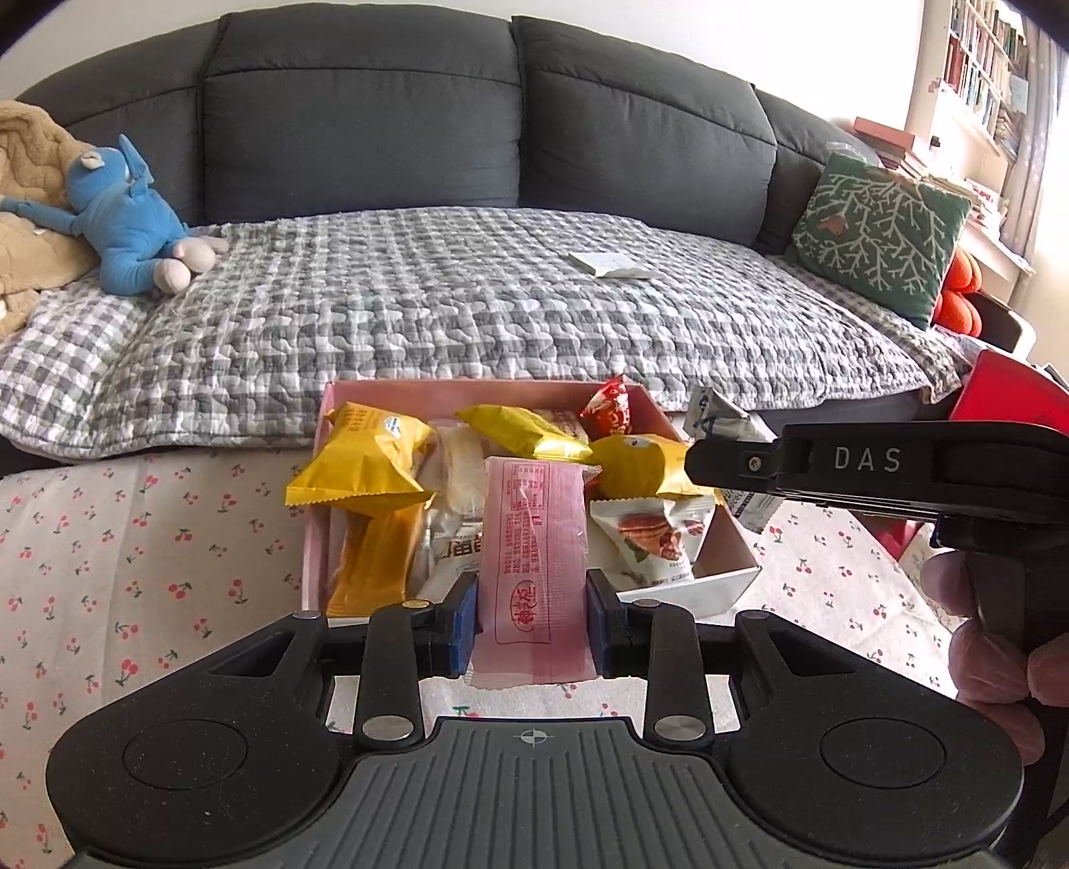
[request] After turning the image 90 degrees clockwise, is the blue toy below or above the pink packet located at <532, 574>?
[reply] above
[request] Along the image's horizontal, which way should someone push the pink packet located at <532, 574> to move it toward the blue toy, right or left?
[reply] left
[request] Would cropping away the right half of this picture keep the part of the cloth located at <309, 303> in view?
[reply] yes
